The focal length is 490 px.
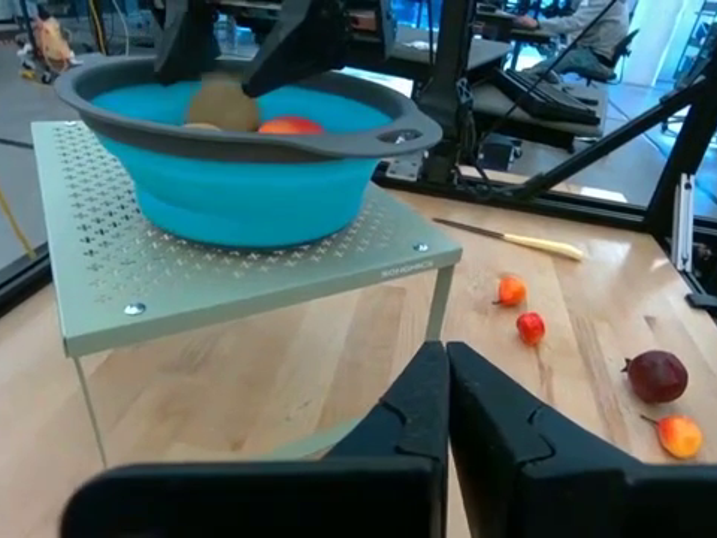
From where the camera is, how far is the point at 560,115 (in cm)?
107.2

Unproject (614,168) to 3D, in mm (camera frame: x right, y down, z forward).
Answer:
(1817, -715, 3287)

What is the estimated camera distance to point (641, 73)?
178.51 inches

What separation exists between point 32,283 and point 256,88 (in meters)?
0.336

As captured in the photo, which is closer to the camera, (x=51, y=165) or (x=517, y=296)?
(x=51, y=165)

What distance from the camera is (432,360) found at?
0.093 m

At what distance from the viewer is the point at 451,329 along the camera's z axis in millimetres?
494

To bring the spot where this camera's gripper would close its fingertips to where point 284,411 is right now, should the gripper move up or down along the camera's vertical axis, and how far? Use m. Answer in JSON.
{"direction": "down", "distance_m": 0.093}

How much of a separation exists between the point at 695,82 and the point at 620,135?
115 mm

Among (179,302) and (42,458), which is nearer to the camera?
(179,302)

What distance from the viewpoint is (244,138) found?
21.4 centimetres

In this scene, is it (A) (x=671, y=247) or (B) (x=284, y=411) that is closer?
(B) (x=284, y=411)

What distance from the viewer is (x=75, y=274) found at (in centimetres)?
25.6

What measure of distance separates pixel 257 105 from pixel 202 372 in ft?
0.726

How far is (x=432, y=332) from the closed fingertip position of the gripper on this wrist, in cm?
26.2

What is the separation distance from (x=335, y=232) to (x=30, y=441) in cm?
25.8

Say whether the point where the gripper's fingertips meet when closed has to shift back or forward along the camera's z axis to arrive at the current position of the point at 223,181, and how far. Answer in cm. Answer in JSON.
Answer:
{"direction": "forward", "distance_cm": 12.7}

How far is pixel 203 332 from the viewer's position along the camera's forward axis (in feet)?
1.498

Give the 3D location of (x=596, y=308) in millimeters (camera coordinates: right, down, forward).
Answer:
(282, 47, 550)

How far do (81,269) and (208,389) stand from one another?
0.172 meters

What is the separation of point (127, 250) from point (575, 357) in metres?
0.410

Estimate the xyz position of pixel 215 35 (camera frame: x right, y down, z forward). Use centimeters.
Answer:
(-10.2, -16.8, 35.6)

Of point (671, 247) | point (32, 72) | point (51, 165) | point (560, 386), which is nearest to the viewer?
point (51, 165)

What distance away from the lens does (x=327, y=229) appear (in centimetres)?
29.0

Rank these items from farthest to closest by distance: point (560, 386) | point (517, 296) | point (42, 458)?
point (517, 296)
point (560, 386)
point (42, 458)

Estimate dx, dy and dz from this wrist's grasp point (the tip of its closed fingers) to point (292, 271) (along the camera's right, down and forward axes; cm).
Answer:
(-5.6, -1.9, 17.1)

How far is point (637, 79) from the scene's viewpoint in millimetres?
4621
